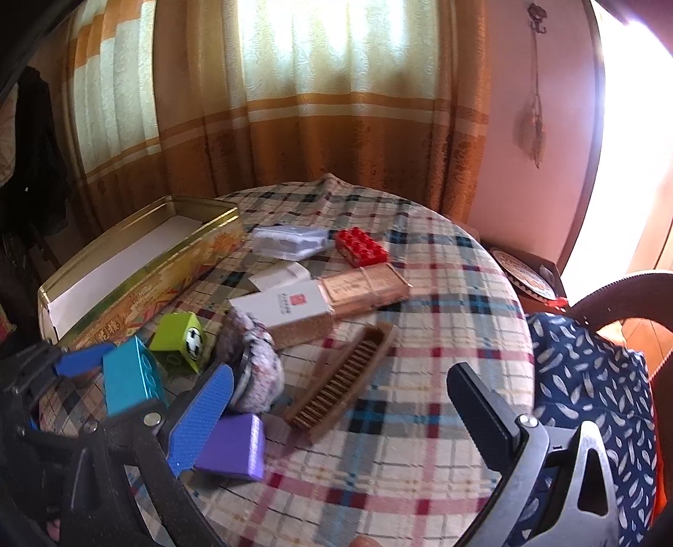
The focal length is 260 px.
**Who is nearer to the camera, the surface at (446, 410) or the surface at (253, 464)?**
Should be the surface at (253, 464).

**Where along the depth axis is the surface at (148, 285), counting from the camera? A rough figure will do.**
It's about 20 centimetres away.

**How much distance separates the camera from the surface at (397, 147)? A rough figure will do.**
59 centimetres.

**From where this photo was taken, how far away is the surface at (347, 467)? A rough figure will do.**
Roughly 12 centimetres from the viewpoint.

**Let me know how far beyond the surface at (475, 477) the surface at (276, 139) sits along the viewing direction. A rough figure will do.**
The surface at (276, 139) is 53 centimetres farther back.

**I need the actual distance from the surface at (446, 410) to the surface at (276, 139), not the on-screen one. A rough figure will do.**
About 74 centimetres apart.

